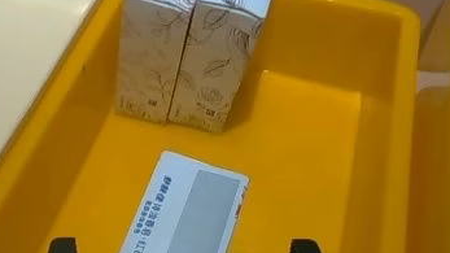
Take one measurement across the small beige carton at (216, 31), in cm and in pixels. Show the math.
Physical size ≈ 3.4 cm
Endpoints: (190, 23), (254, 44)
Apparent size = √((254 − 190)² + (44 − 23)²) = 67 px
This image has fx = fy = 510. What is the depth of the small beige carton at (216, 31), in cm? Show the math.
Depth = focal length × physical size ÷ apparent size = 510 × 3.4 ÷ 67 = 25.9 cm
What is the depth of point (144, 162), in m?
0.317
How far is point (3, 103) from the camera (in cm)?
35.2
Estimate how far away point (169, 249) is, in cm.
17.3
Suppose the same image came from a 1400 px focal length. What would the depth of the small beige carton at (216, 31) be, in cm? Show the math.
Depth = focal length × physical size ÷ apparent size = 1400 × 3.4 ÷ 67 = 71.0 cm
